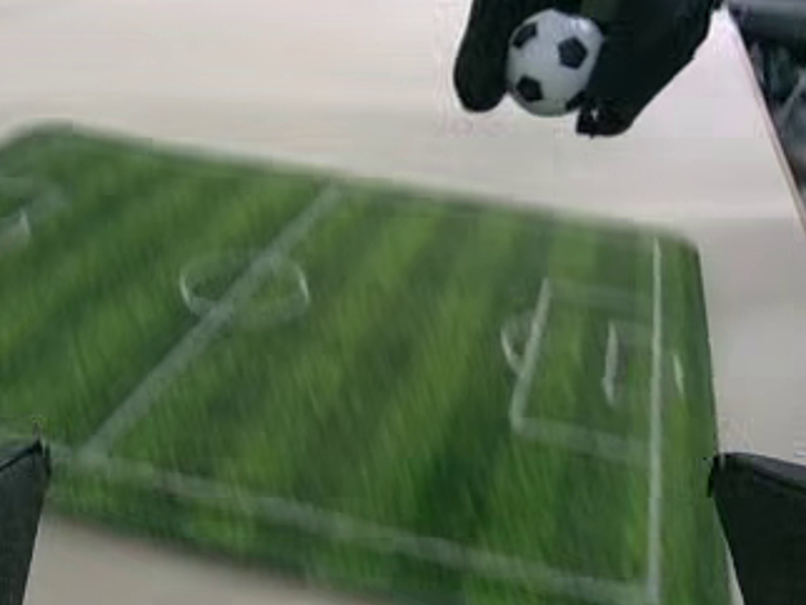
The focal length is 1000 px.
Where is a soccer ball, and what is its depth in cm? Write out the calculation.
Location: (554, 48)
Opposite edges: (531, 110), (566, 13)
Apparent size = √((566 − 531)² + (110 − 13)²) = 103 px
Real size ≈ 2.5 cm
Distance = focal length × real size / apparent size = 1000 × 2.5 / 103 = 24.3 cm
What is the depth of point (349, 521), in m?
0.179
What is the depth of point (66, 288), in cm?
25.1
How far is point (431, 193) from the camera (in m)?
0.333
